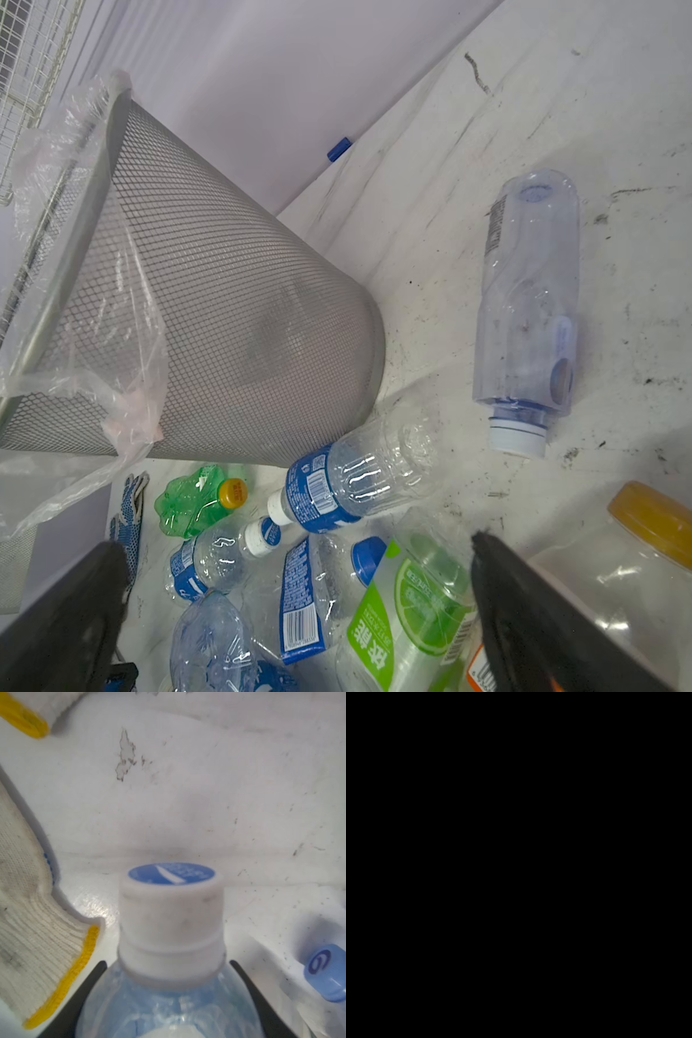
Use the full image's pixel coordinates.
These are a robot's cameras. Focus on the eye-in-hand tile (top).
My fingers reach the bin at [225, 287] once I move 4.1 cm left, 0.0 cm up and 17.5 cm forward.
